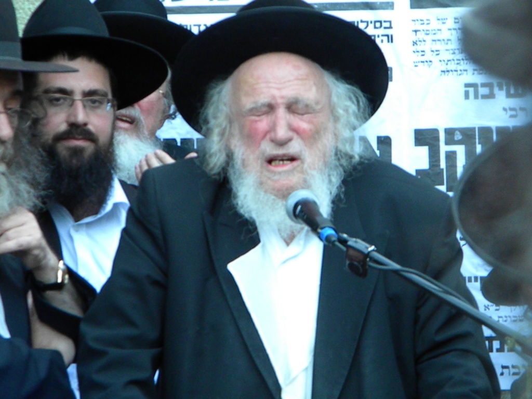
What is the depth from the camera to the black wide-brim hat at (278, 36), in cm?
362.0
